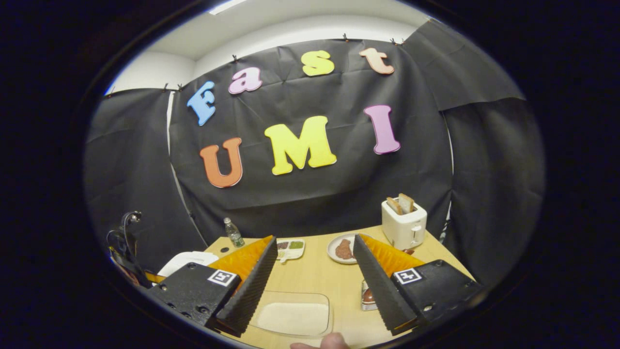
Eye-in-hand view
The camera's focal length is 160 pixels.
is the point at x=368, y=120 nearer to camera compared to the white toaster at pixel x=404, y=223 No
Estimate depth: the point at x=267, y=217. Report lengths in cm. 86.9 cm
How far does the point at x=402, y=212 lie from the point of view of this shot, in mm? 541 mm
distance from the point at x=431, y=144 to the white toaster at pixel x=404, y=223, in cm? 66.5 cm
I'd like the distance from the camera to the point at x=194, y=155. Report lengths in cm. 80.1 cm
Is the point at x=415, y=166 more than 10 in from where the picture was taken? Yes
